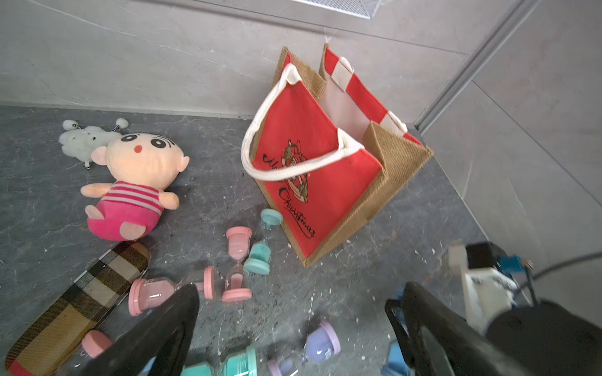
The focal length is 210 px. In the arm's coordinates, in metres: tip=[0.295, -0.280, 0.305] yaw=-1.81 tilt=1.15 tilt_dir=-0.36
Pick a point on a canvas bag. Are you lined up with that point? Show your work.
Canvas bag: at (325, 195)
Going straight down, the gripper lands at: (250, 339)
Offset right in the picture ≈ 0.074 m
Offset up in the picture ≈ 0.156 m
Picture right, in the arm's axes = (cos(yaw), sin(yaw)) = (cos(-1.81), sin(-1.81)) = (-0.237, -0.972)
Picture up, in the arm's axes = (-sin(yaw), cos(yaw)) = (0.972, -0.237)
Move = offset right × picture right + offset up × picture up = 0.074 × (-0.237, -0.972) + 0.156 × (0.972, -0.237) = (0.134, -0.109) m
Goal = tip + move = (0.295, -0.280) + (0.134, -0.109) = (0.429, -0.389) m
Length of the move = √(0.134² + (-0.109)²) = 0.173 m
Lined up (within 0.02 m)? 0.173 ≥ 0.02, so no
